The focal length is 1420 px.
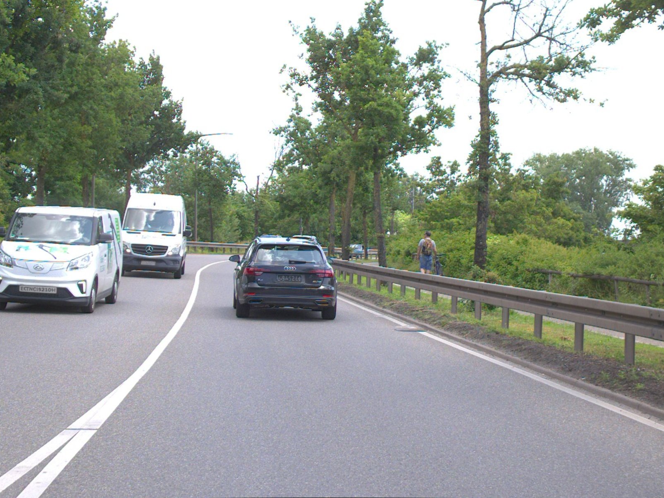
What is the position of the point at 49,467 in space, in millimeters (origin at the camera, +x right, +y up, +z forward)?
(-1788, -1374, 8980)

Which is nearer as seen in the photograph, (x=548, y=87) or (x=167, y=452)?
(x=167, y=452)

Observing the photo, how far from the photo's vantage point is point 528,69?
1054 inches

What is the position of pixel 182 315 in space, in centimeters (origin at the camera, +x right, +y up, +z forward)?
(-258, -114, 2462)

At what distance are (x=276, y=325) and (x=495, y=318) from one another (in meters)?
3.63

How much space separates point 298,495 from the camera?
8.13 m

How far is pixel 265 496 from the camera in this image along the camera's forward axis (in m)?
8.15

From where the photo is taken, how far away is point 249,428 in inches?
430

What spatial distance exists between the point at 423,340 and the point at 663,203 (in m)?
15.8

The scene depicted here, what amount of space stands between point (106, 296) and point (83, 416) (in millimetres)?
14060

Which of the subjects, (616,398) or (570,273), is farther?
(570,273)

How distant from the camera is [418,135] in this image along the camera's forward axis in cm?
3844

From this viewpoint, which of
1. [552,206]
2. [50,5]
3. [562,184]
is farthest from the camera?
[562,184]

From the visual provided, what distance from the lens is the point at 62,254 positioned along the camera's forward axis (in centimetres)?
2511

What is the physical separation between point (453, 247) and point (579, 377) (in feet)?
120

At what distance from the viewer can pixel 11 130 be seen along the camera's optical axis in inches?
1492

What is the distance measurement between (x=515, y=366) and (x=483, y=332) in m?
4.06

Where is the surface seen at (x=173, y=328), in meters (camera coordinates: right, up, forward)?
(-2.37, -1.17, 21.24)

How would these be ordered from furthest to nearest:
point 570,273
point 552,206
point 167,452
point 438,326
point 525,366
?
1. point 552,206
2. point 570,273
3. point 438,326
4. point 525,366
5. point 167,452

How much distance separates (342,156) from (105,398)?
161 feet

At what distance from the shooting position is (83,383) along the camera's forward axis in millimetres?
13748

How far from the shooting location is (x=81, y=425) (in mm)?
10739

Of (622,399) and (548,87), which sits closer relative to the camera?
(622,399)
